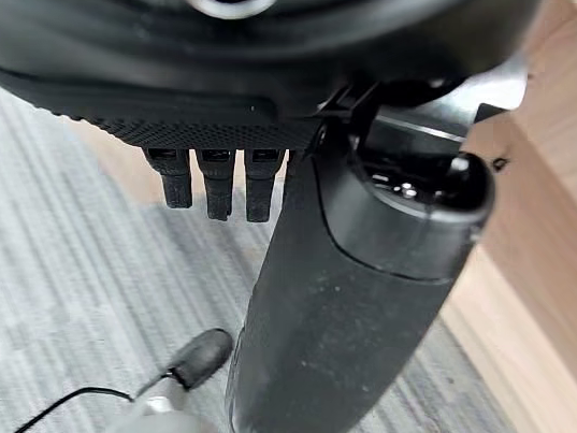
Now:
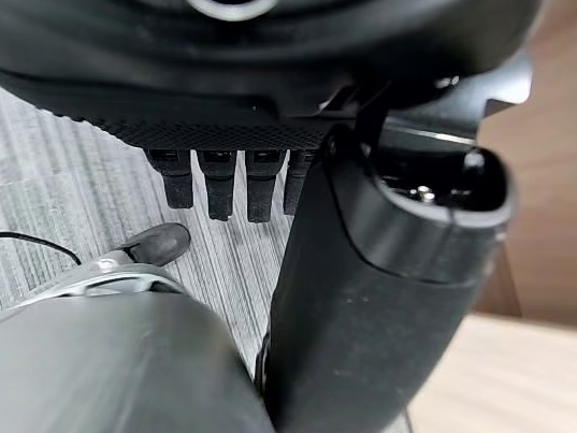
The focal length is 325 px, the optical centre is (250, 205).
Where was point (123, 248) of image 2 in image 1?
[169, 371]
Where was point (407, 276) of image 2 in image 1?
on the gripper
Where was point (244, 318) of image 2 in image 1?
hidden
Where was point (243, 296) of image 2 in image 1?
hidden
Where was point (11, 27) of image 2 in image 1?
on the gripper
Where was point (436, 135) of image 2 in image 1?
moved
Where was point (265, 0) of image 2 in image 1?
moved
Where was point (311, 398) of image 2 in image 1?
on the gripper
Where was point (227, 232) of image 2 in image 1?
hidden
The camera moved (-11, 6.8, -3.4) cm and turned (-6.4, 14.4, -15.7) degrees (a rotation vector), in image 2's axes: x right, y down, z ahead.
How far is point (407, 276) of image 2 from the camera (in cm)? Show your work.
In image 1: it moves with the camera, so can't triangulate
Estimated depth: about 5.3 cm
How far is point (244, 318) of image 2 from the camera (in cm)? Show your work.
In image 1: hidden, so can't triangulate
Estimated depth: about 56.3 cm
